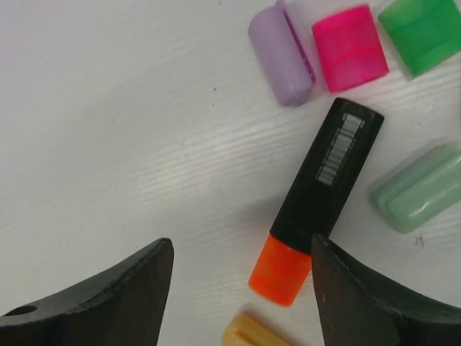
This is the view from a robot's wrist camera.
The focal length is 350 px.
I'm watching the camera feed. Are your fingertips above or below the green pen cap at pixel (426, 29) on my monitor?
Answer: The fingertips appear below the green pen cap at pixel (426, 29) in the image.
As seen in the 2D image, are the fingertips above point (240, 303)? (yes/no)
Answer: Yes.
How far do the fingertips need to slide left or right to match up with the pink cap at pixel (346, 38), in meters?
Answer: Roughly 0.045 meters right.
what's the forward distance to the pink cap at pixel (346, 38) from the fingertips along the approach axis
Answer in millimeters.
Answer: Approx. 66 millimeters.
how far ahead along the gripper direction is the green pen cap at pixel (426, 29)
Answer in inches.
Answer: Around 2.4 inches forward.
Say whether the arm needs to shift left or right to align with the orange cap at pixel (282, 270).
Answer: Confirmed: right.
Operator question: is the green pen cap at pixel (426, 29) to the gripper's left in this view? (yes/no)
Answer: No.
